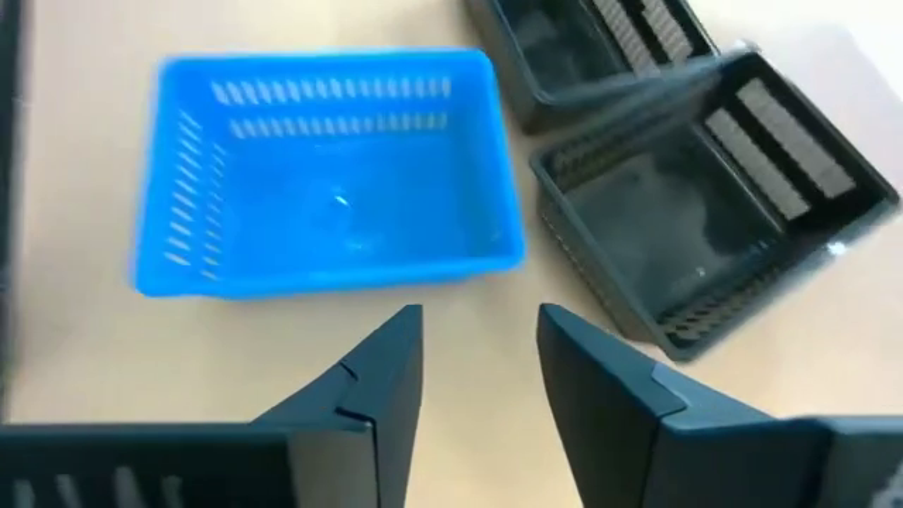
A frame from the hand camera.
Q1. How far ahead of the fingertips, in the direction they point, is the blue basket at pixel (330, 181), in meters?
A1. 0.151 meters

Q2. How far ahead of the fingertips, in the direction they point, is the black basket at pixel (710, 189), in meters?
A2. 0.172 meters

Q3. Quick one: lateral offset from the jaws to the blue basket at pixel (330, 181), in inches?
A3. left: 3.0 inches

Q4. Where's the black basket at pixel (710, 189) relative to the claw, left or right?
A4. right

